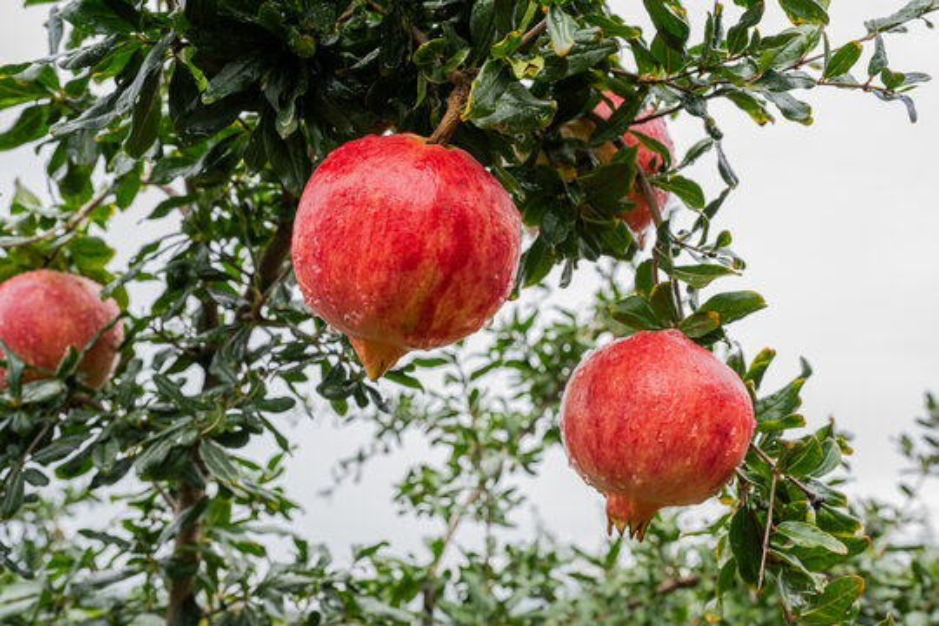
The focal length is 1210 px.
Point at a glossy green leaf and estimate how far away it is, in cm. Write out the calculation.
Location: (506, 103)
Edges: (473, 87), (550, 122)
Size in the image = √((550 − 473)² + (122 − 87)²) = 85 px
Physical size ≈ 3.3 cm
Depth = focal length × physical size / size in the image = 1210 × 3.3 / 85 = 47.0 cm
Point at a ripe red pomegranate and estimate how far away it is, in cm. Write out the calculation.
Location: (404, 246)
Edges: (294, 223), (515, 268)
Size in the image = √((515 − 294)² + (268 − 223)²) = 226 px
Physical size ≈ 8.9 cm
Depth = focal length × physical size / size in the image = 1210 × 8.9 / 226 = 47.7 cm
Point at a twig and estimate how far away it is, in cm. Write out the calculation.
Location: (658, 244)
Edges: (640, 167), (680, 320)
Size in the image = √((680 − 640)² + (320 − 167)²) = 158 px
Physical size ≈ 7.6 cm
Depth = focal length × physical size / size in the image = 1210 × 7.6 / 158 = 58.2 cm
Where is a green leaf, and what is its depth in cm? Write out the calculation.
Location: (117, 96)
Edges: (54, 134), (171, 40)
Size in the image = √((171 − 54)² + (134 − 40)²) = 150 px
Physical size ≈ 6.7 cm
Depth = focal length × physical size / size in the image = 1210 × 6.7 / 150 = 54.0 cm
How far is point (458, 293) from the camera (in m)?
0.48
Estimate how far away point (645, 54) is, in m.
0.57
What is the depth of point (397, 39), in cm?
52.3
